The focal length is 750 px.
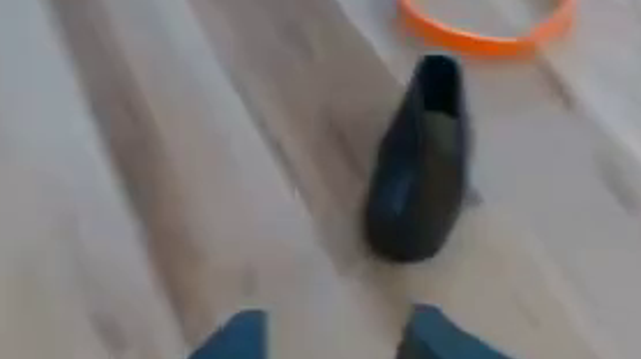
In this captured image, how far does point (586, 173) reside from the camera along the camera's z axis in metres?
0.207

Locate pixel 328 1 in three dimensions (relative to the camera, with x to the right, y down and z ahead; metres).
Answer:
(0.002, -0.059, 0.250)

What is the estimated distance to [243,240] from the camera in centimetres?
19.9

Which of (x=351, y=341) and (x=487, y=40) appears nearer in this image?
(x=351, y=341)

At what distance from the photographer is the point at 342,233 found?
7.84 inches

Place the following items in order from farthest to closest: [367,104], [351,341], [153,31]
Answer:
[153,31]
[367,104]
[351,341]

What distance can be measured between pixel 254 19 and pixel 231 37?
0.011 meters

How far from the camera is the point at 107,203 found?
0.207 metres

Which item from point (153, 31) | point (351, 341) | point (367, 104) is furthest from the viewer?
point (153, 31)

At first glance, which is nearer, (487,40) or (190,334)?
(190,334)

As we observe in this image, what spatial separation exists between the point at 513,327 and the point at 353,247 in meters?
0.044

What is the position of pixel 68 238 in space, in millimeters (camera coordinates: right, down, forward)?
(-69, 16, 201)

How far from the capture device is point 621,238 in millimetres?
195

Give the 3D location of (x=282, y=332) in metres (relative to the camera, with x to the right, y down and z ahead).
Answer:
(-0.010, 0.038, 0.184)

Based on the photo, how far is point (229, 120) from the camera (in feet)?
0.730

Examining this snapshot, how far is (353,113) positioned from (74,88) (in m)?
0.088

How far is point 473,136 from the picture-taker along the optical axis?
21.6cm

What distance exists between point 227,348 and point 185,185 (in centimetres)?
12.8

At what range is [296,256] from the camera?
19.6cm

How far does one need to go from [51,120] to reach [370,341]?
11.9 cm

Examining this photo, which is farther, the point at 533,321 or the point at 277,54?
the point at 277,54

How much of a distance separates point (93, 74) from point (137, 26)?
0.078ft

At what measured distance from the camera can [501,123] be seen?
0.218m
